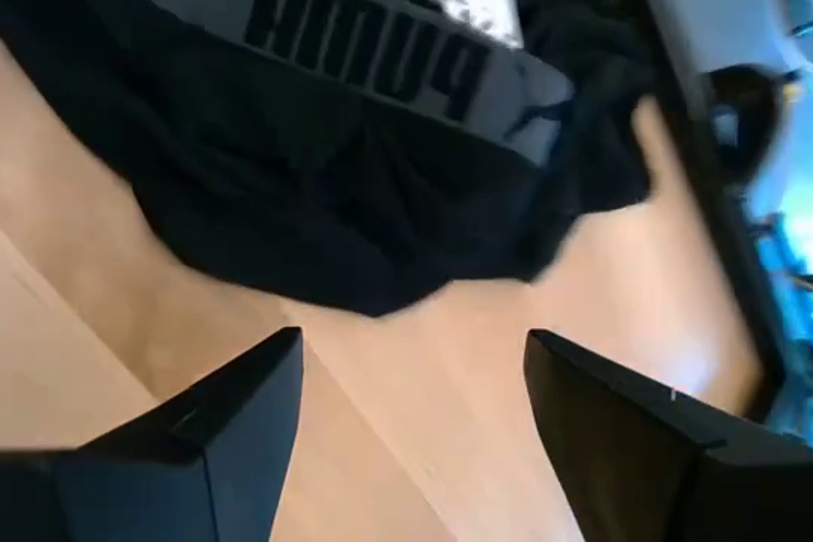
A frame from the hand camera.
- TCP delta to the black garment at (337, 204): 2.2 cm left / 2.0 cm up / 6.2 cm forward
